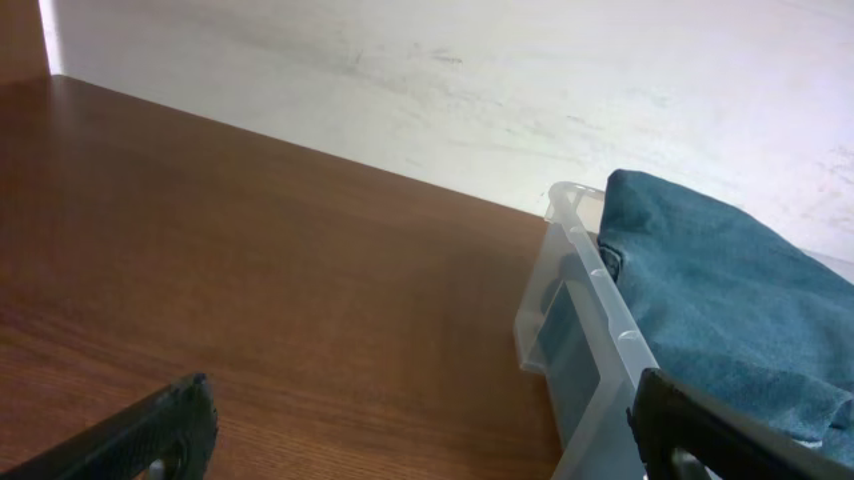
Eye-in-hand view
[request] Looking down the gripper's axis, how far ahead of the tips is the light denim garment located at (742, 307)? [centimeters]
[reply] 16.4 centimeters in the pointing direction.
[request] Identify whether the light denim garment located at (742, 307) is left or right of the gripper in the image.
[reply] Right, as far as I can tell.
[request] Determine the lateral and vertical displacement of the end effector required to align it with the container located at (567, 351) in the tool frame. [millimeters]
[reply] The sideways and vertical offset from the gripper's axis to the container located at (567, 351) is 101 millimeters to the right and 137 millimeters down.
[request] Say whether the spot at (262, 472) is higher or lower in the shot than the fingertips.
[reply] In the shot, the spot at (262, 472) appears lower than the fingertips.
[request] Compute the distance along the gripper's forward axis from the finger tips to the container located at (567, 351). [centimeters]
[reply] 17.5 centimeters more.
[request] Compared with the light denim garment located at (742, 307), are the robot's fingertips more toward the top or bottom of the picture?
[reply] The robot's fingertips are nearer the bottom of the picture than the light denim garment located at (742, 307).
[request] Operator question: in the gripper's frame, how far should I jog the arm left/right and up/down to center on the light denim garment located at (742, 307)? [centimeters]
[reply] Move 20.7 centimeters to the right and 9.1 centimeters down.
